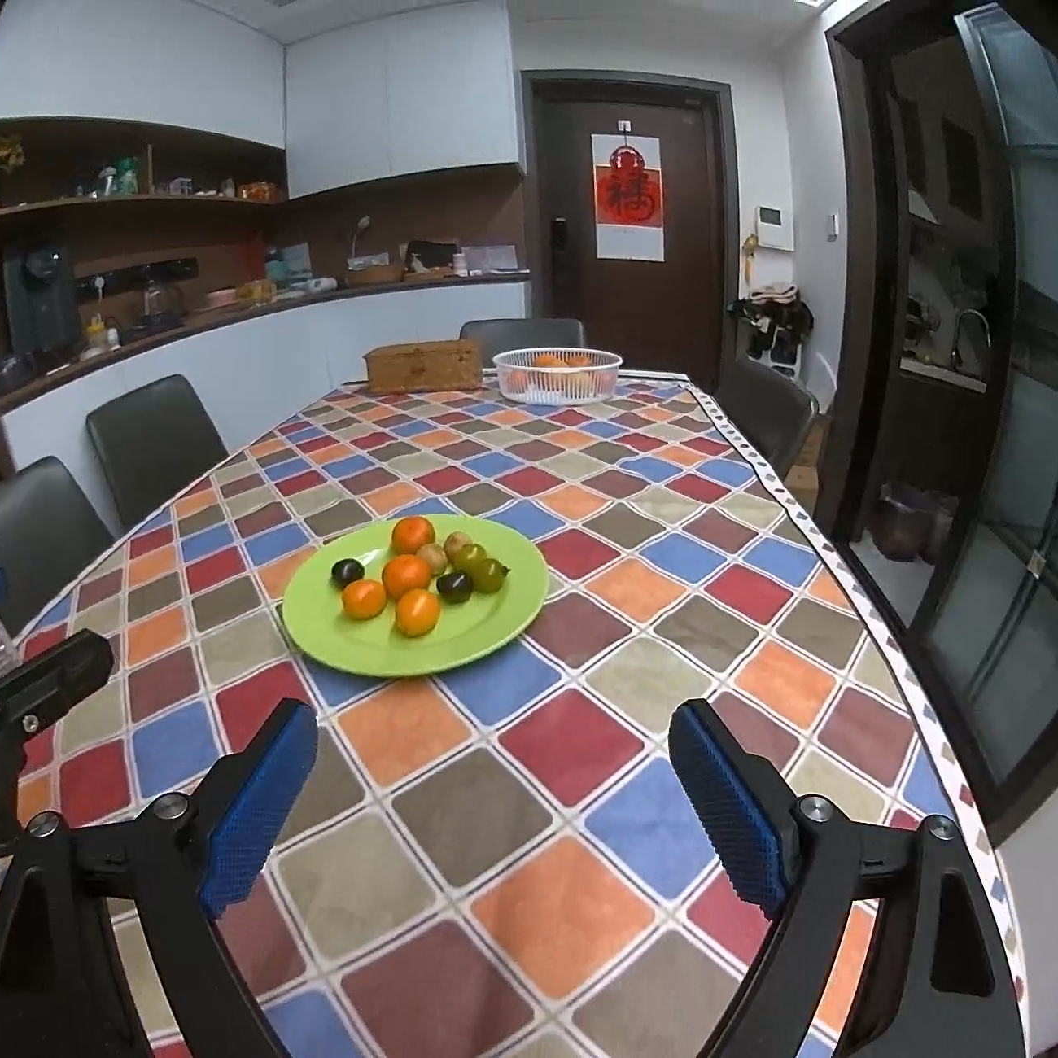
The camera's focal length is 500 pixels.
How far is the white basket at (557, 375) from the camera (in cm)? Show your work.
Physical span ≈ 23.4 cm
Edge pixels: (496, 377), (618, 377)
Apparent span = 618 − 496 = 122 px
Distance from the camera = focal length × physical span ÷ apparent span = 500 × 23.4 ÷ 122 = 95.9 cm
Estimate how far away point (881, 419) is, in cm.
144.2
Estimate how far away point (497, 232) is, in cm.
190.3
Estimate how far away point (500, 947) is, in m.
0.182
